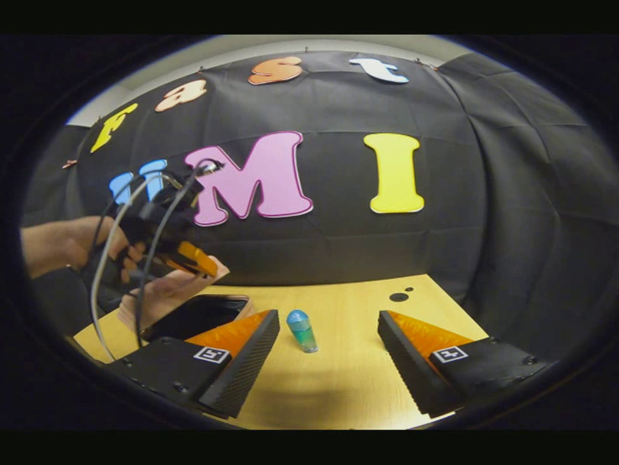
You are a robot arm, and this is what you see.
Input: Which one's nearer, the blue-capped bottle at (302, 330) or the spot at pixel (230, 247)?
Output: blue-capped bottle at (302, 330)
Input: Which one's nearer, the spot at pixel (450, 223) or the spot at pixel (449, 317)?
Output: spot at pixel (449, 317)
Input: Which one's nearer, the spot at pixel (376, 294) or the spot at pixel (360, 364)?
Output: spot at pixel (360, 364)
Input: What's the camera depth reading for the spot at pixel (286, 296)? Use inches. Digits only.
Output: 23.1
Input: How far into the scene is the spot at pixel (319, 232), counting from the camera? Use inches. Digits only.
Output: 21.5
Input: If you stretched a string from the blue-capped bottle at (302, 330) straight to the spot at pixel (376, 294), how long would it be? Use inches. Digits only.
Output: 12.7
